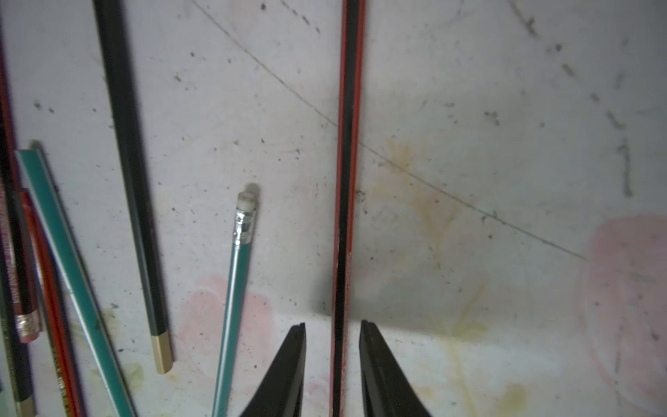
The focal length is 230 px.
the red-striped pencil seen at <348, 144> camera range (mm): 88
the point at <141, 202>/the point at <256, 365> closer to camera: point at <141, 202>
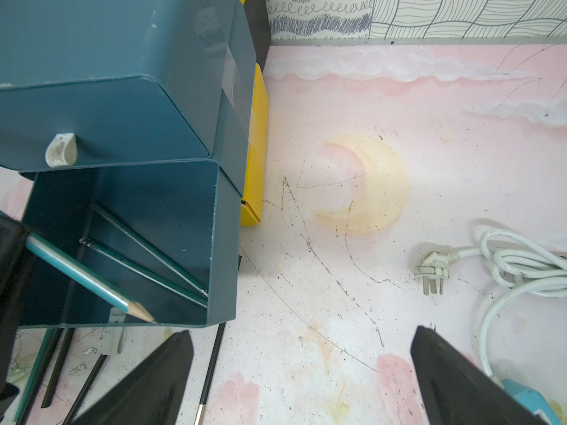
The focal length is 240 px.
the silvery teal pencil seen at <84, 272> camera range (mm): 147
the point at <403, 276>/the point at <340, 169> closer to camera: point at <403, 276>
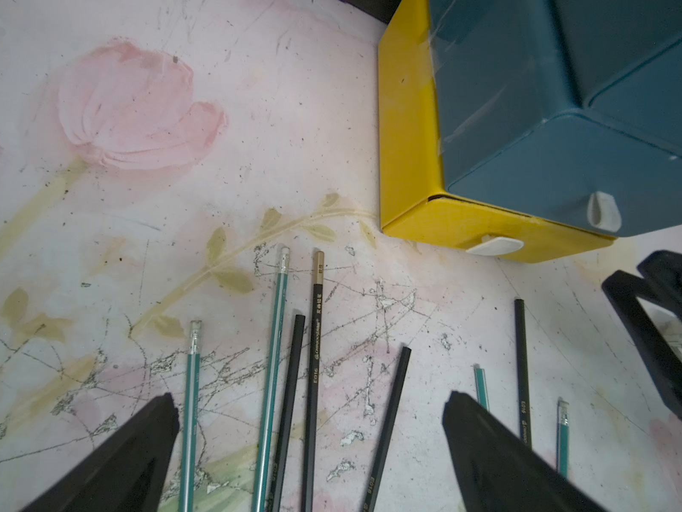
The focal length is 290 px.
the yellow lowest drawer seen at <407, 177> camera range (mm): 225
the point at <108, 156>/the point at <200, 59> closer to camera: point at <108, 156>
